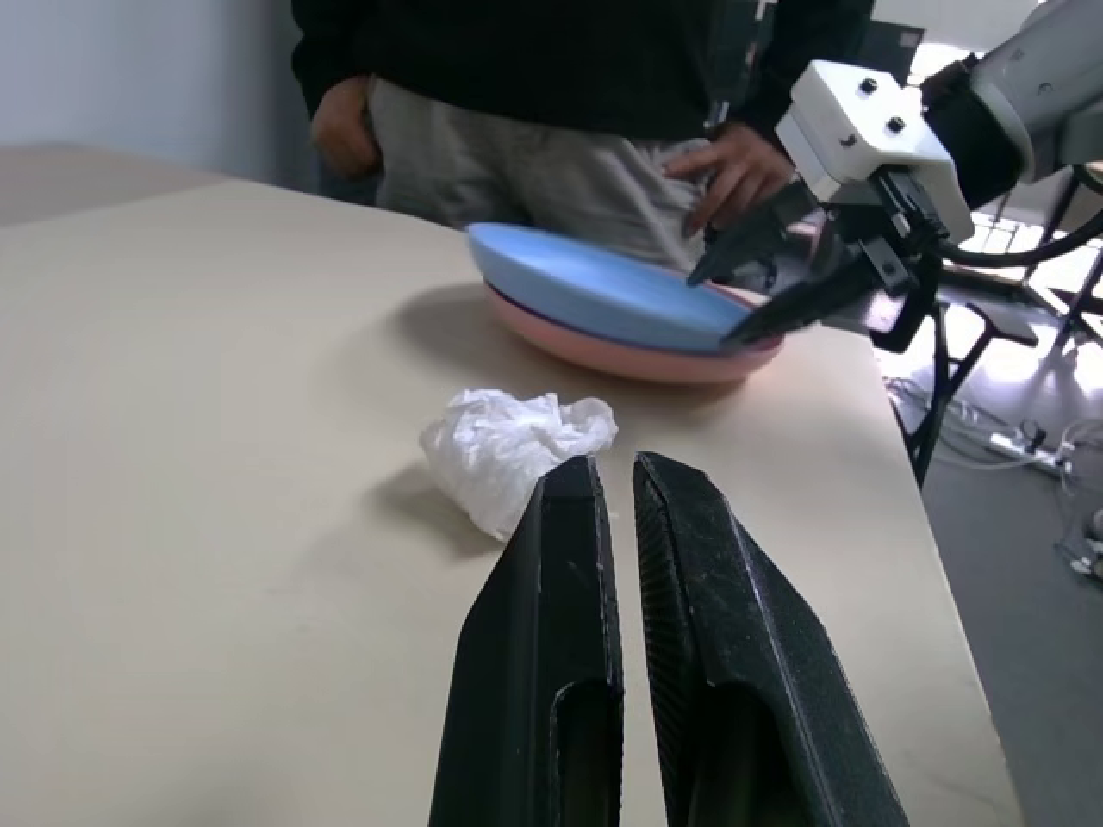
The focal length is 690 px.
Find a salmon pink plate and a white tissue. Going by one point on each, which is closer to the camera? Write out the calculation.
Salmon pink plate: at (592, 352), depth ≈ 34.0 cm
White tissue: at (492, 443), depth ≈ 23.8 cm
Depths: 23.8 < 34.0
Closer: white tissue
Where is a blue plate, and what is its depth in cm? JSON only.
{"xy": [623, 310], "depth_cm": 32.2}
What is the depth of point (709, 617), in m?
0.063
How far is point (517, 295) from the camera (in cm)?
34.8
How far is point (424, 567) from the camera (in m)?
0.233
